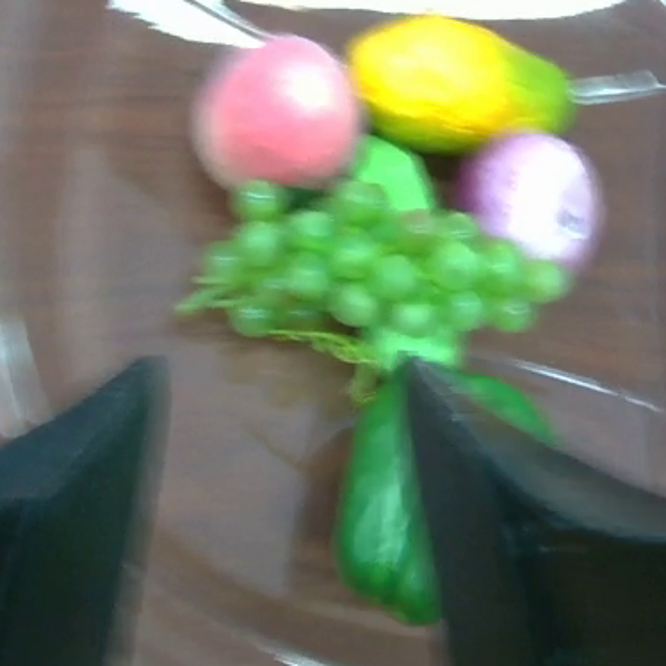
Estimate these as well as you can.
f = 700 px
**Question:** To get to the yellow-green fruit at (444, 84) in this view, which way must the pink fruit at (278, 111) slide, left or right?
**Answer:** Right

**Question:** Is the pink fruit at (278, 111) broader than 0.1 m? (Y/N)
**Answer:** N

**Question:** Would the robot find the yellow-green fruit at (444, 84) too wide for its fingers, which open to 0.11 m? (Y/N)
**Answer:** N

